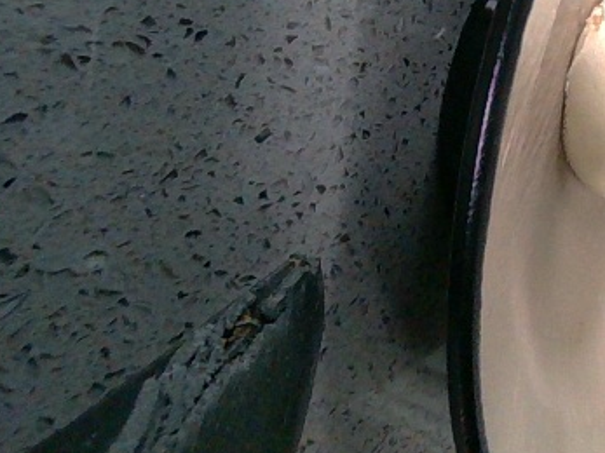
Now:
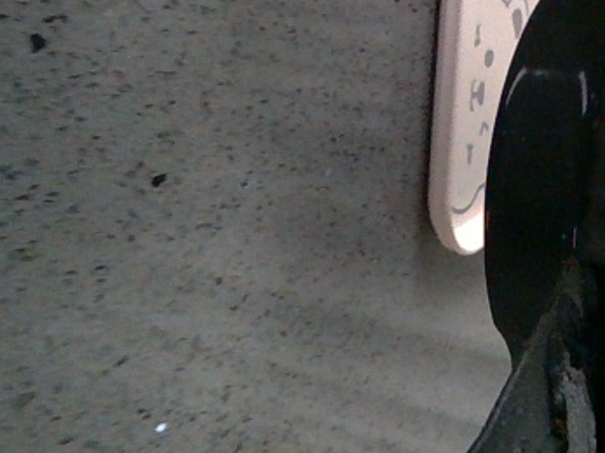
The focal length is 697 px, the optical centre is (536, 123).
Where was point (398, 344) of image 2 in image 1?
out of view
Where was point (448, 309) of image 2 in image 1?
out of view
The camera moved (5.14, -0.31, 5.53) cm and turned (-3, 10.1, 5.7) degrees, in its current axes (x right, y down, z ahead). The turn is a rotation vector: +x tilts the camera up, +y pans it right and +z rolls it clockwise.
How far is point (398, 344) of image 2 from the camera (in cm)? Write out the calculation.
Match in image 1: out of view, so can't triangulate
Depth by eye ≈ 29.9 cm
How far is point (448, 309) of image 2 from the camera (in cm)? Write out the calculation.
Match in image 1: out of view, so can't triangulate
Depth by eye ≈ 34.8 cm
